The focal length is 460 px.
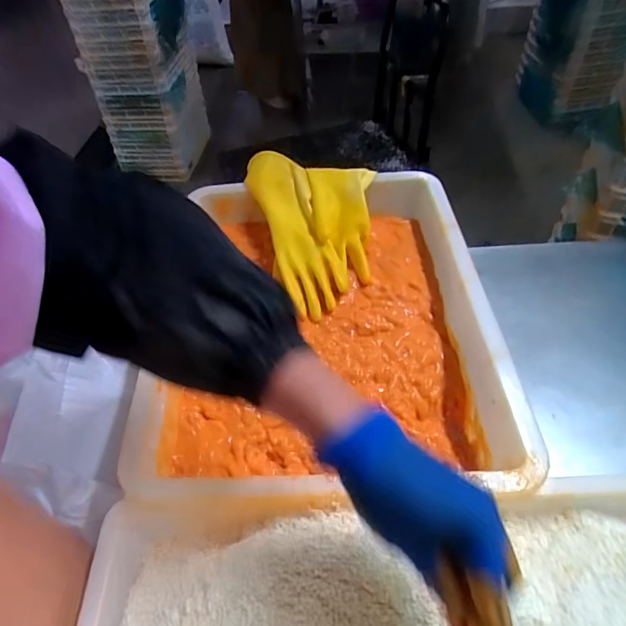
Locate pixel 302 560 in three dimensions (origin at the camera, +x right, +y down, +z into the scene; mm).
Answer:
(-9, 195, 349)

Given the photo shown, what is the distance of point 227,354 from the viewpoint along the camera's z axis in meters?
0.27

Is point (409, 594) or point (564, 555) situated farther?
point (564, 555)

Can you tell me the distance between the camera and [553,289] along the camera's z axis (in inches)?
29.43

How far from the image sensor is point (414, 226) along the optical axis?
74.0 centimetres

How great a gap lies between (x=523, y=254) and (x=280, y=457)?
0.57 metres

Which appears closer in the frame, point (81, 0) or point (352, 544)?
point (352, 544)

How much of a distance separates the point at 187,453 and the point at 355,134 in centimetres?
238.3

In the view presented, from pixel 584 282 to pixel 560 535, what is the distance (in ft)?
1.56

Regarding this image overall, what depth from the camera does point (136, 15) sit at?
2.06m

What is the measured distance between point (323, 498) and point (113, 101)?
2605 millimetres

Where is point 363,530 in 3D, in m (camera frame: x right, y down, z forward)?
(0.040, 0.175, 0.359)

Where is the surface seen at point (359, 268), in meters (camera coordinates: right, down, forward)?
(0.063, -0.060, 0.644)

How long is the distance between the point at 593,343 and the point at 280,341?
0.56m

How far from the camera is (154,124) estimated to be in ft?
7.96

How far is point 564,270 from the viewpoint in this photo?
2.524 feet

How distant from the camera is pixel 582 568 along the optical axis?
363 mm

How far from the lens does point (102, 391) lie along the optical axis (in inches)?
25.89

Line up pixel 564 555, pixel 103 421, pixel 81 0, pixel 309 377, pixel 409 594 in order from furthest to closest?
pixel 81 0, pixel 103 421, pixel 564 555, pixel 409 594, pixel 309 377

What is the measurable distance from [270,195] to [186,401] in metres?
0.34

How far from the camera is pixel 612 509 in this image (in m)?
0.41

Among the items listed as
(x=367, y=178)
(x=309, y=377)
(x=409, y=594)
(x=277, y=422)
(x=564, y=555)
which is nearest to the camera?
(x=309, y=377)

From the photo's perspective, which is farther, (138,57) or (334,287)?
(138,57)
